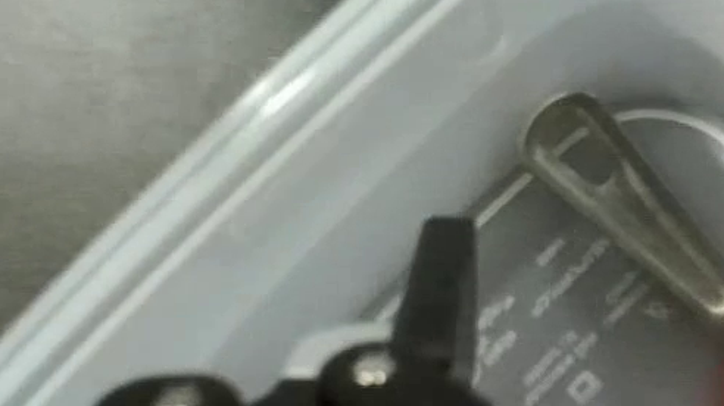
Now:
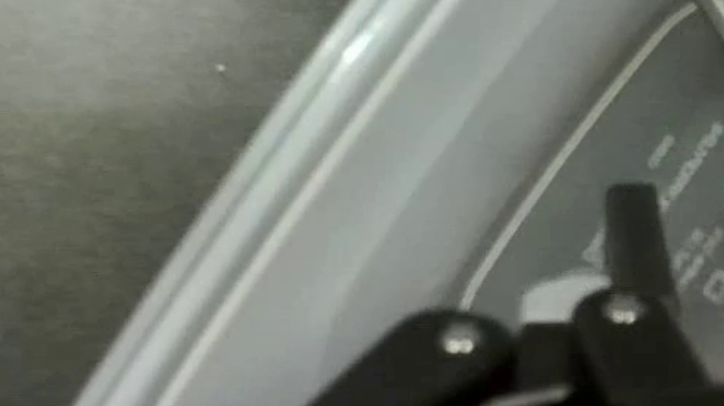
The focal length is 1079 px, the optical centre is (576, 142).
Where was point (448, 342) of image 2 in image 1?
on the gripper
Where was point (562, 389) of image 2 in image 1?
on the gripper
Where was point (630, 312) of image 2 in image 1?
on the gripper
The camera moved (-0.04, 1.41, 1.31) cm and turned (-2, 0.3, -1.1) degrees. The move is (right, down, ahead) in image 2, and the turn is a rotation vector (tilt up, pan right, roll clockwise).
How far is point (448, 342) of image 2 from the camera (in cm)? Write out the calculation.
Same point in image 1: it moves with the camera, so can't triangulate
Depth ≈ 11.5 cm
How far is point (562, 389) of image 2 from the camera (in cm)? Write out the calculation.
Same point in image 1: it moves with the camera, so can't triangulate
Depth ≈ 11.7 cm
